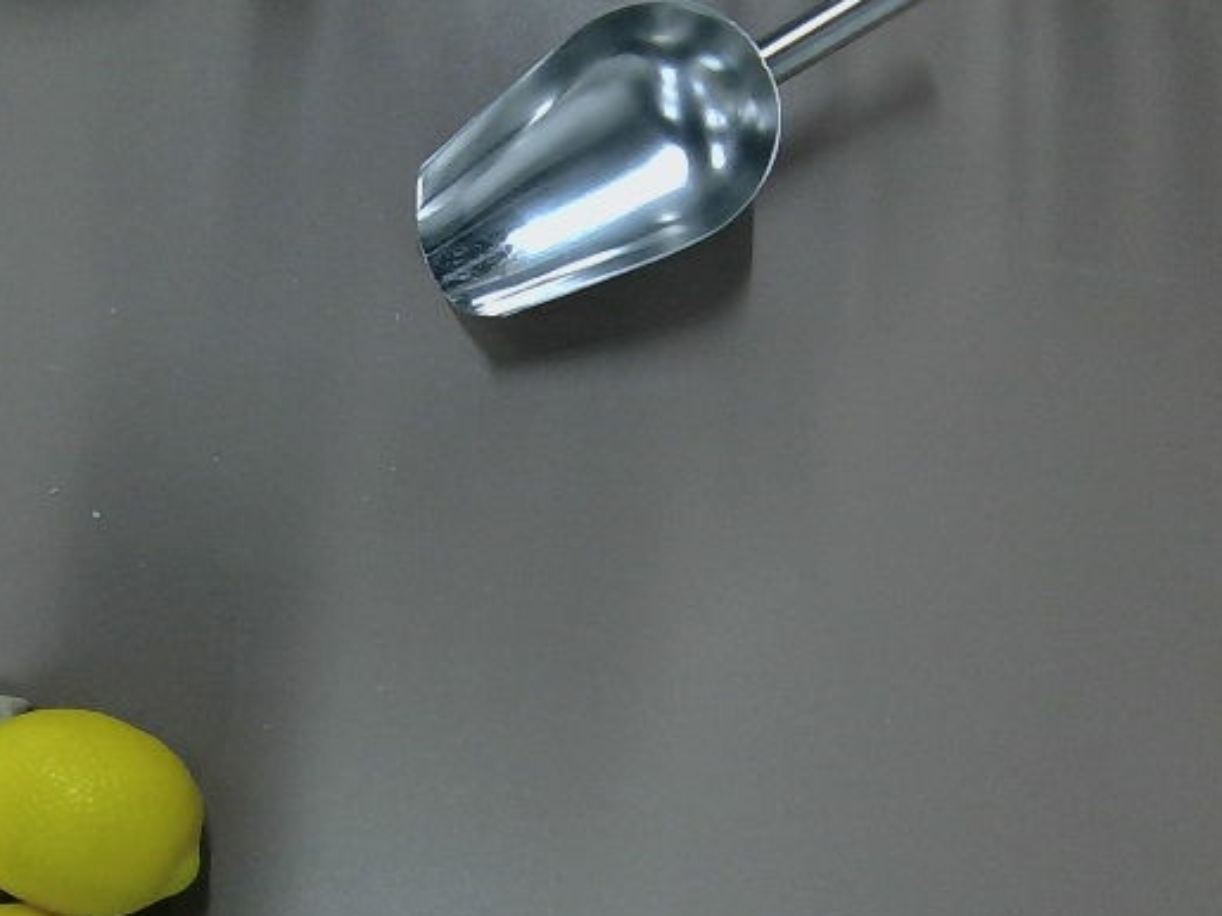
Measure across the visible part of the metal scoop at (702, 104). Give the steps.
Physical size ≈ 8.7 cm
Endpoints: (625, 8), (763, 180)
Apparent size = √((763 − 625)² + (180 − 8)²) = 221 px
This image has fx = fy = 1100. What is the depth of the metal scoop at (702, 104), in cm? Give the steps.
Distance = focal length × physical size / apparent size = 1100 × 8.7 / 221 = 43.3 cm
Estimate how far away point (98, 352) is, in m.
0.443
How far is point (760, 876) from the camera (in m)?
0.425
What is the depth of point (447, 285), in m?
0.441
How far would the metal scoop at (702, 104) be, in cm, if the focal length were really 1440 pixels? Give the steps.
Distance = focal length × physical size / apparent size = 1440 × 8.7 / 221 = 56.7 cm
